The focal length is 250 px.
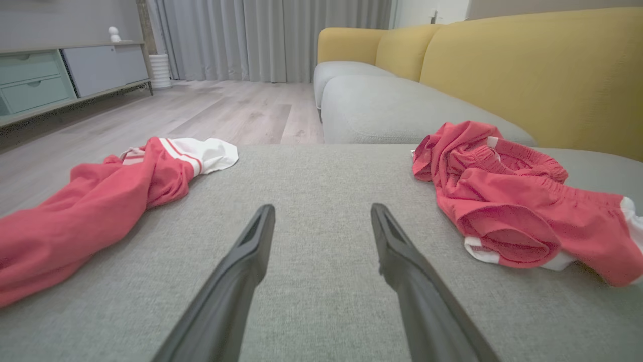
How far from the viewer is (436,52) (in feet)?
4.50

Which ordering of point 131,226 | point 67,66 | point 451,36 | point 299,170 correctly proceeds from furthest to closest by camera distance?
point 67,66 > point 451,36 > point 299,170 > point 131,226

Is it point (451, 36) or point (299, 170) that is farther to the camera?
point (451, 36)

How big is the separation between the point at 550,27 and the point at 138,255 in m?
1.13

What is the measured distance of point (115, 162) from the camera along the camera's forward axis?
1.042ft

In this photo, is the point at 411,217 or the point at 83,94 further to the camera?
the point at 83,94

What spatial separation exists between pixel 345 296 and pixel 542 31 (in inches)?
40.69

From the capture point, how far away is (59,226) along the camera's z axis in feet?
0.57

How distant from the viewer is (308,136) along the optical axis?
160.7 cm

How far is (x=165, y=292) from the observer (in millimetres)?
182

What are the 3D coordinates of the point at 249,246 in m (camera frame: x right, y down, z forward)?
(-0.023, 0.018, 0.080)

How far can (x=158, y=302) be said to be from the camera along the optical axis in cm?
17.5

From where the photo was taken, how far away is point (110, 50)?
6.232 feet

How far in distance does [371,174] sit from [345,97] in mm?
733

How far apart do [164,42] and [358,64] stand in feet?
8.99

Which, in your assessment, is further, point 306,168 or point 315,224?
point 306,168

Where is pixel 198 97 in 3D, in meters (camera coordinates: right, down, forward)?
(-1.263, -0.965, 2.491)

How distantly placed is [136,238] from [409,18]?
10.347ft

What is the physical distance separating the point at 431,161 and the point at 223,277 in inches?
11.33

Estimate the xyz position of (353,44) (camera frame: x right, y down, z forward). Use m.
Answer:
(0.330, -1.534, 2.531)

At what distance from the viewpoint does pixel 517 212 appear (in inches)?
7.50

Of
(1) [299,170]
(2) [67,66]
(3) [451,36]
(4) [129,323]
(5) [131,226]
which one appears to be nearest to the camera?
(4) [129,323]

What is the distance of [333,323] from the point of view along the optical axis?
168 millimetres
